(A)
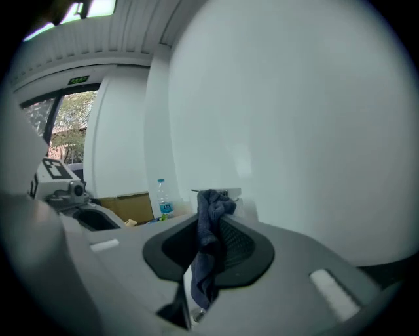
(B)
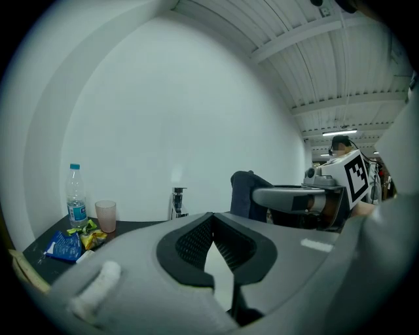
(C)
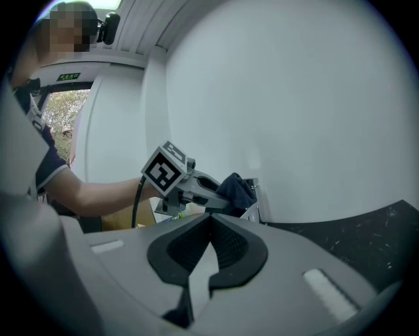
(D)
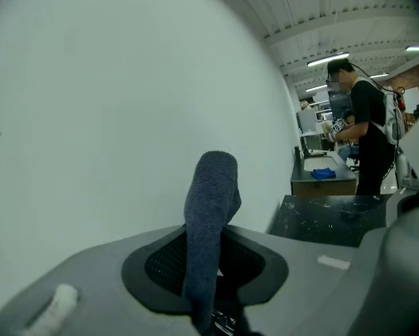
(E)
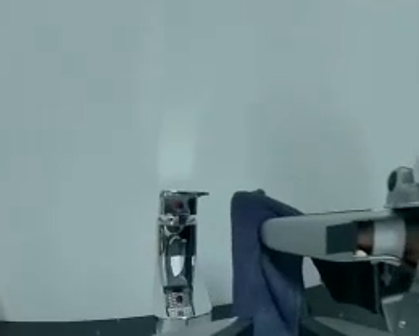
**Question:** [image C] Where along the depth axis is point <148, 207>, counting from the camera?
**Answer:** 28.1 in

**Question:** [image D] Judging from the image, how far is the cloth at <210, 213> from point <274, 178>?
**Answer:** 18.3 in

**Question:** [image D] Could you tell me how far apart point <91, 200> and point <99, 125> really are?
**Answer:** 2.8 in

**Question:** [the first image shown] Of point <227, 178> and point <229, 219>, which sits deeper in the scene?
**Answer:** point <227, 178>

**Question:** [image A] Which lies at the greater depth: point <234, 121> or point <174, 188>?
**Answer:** point <174, 188>

